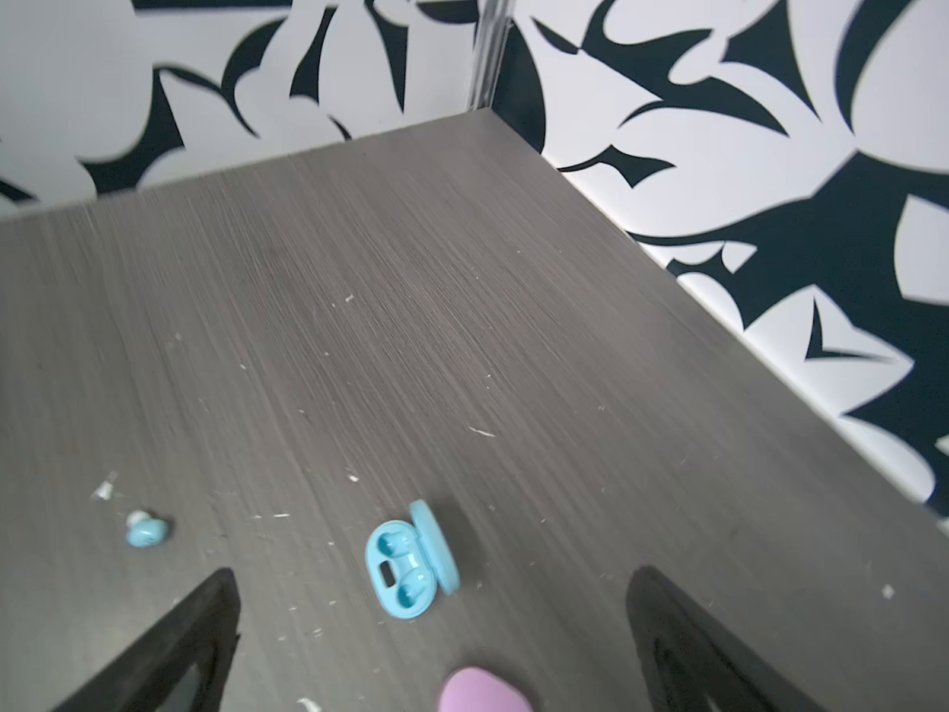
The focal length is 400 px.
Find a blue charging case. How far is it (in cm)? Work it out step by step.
Pixel: (410, 559)
Edge pixels: (371, 581), (447, 543)
Span in the image = sqrt((447 - 371)^2 + (581 - 543)^2) = 85 px
True span ≈ 5.9 cm
Depth = focal length * true span / span in the image = 400 * 5.9 / 85 = 27.8 cm
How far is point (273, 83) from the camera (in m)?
0.512
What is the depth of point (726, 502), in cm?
35.6
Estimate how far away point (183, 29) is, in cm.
42.9
